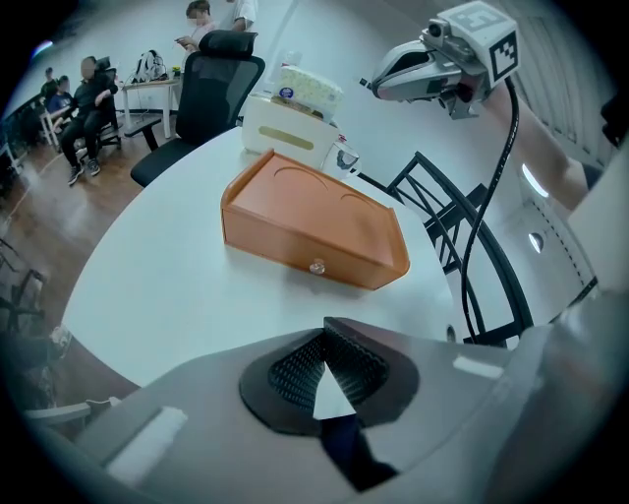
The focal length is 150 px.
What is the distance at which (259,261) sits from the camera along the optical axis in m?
0.191

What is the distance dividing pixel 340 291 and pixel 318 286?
0.122 ft

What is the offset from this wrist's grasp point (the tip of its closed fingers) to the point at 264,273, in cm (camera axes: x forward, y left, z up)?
(7.6, 7.7, 2.3)

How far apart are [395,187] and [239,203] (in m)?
1.491

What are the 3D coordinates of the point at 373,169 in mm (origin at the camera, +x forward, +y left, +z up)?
(2272, -958, 1361)

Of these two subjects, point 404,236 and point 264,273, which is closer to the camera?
point 264,273

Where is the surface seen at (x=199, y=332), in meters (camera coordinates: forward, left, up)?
(0.121, 0.125, -0.087)

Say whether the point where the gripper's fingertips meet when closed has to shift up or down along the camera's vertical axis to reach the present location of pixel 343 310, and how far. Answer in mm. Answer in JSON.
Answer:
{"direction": "down", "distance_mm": 36}

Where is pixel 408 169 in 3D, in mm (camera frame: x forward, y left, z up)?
(1138, -825, 727)

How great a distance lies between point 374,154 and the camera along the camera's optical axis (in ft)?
6.761

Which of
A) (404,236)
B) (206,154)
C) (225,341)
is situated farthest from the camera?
(404,236)

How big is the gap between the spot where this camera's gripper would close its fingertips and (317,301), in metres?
0.090

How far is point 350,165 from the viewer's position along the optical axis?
326 mm

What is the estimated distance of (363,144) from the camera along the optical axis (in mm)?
1974

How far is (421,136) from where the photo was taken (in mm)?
1667

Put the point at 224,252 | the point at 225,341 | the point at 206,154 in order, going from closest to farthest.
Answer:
the point at 225,341 < the point at 224,252 < the point at 206,154

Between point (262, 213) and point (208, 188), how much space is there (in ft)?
0.504

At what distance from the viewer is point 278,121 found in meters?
0.238

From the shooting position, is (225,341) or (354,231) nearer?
(225,341)

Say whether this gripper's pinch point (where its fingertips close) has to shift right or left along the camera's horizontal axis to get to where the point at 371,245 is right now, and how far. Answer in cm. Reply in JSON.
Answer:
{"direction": "right", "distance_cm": 6.6}

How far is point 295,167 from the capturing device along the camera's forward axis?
218 millimetres

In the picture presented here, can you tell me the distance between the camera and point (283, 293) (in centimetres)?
18.4

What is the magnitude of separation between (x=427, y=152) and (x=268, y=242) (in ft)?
9.548

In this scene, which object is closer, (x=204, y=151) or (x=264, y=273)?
(x=264, y=273)

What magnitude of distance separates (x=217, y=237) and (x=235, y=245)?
29 millimetres

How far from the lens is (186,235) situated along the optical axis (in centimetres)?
16.0

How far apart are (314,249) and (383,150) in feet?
8.567
